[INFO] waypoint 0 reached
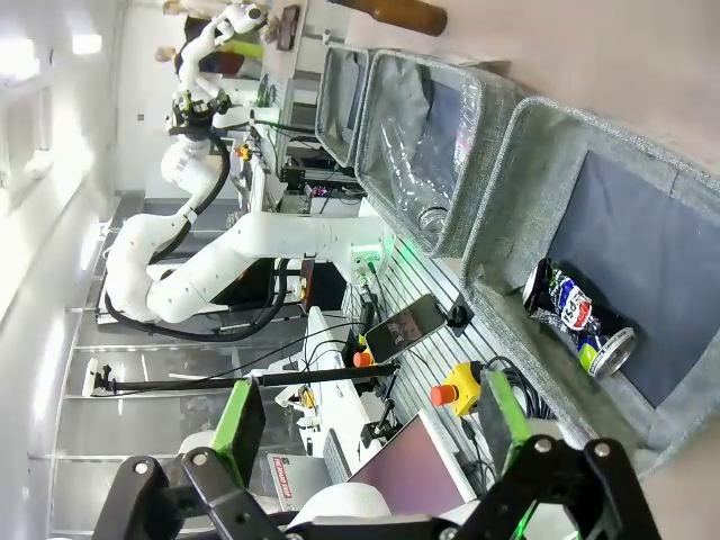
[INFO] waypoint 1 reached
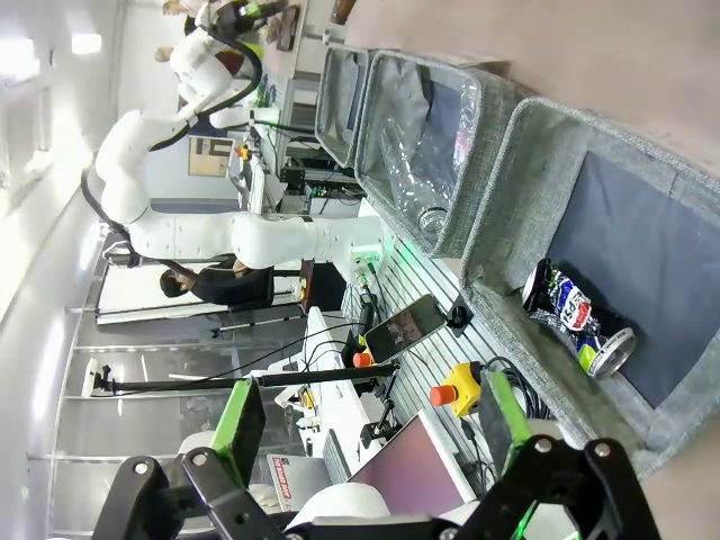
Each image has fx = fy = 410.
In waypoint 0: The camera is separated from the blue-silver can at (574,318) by 336 mm.
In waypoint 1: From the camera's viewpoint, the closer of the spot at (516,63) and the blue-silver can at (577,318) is the blue-silver can at (577,318).
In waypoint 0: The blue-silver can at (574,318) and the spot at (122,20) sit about 5331 mm from each other.
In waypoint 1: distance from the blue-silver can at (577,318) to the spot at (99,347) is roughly 3905 mm
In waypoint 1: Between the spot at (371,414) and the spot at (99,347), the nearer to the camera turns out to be the spot at (371,414).
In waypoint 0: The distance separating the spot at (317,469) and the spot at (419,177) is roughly 955 mm.
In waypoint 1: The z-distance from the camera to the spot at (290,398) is 1518 mm.
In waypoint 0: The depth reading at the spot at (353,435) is 1030 mm.
